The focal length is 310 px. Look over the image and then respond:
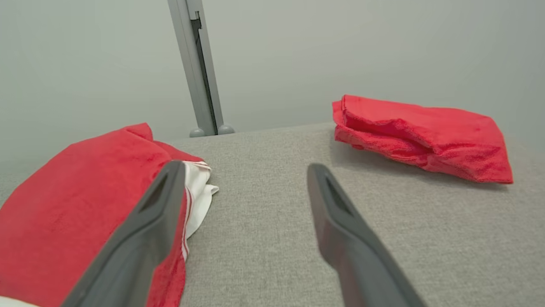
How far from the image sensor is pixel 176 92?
0.677m

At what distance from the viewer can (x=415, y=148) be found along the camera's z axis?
301 millimetres

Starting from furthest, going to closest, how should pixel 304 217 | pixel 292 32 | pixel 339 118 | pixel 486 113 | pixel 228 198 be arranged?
pixel 486 113, pixel 292 32, pixel 339 118, pixel 228 198, pixel 304 217

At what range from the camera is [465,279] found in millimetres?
216

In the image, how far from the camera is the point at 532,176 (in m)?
0.310

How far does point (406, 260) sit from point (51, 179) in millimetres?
289

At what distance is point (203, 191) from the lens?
296 mm

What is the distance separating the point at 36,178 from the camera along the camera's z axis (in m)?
0.257

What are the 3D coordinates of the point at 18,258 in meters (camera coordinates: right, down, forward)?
(-0.183, 0.075, 0.205)

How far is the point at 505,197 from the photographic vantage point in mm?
283

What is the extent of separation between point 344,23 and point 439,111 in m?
0.345

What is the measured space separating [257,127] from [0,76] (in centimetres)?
59.0

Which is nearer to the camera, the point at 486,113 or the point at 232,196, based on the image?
the point at 232,196

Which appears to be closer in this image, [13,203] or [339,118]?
[13,203]

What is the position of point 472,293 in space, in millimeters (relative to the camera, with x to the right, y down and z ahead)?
(129, 90, 207)

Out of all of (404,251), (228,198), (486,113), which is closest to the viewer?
(404,251)

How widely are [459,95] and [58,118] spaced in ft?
3.006

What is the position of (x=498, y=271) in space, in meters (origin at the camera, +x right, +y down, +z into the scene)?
(0.154, 0.080, 0.220)

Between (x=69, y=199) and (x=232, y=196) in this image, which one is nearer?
(x=69, y=199)

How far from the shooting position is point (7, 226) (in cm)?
22.3

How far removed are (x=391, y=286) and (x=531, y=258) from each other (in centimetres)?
22.9

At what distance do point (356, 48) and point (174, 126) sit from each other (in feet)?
1.429

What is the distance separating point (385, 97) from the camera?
704 millimetres
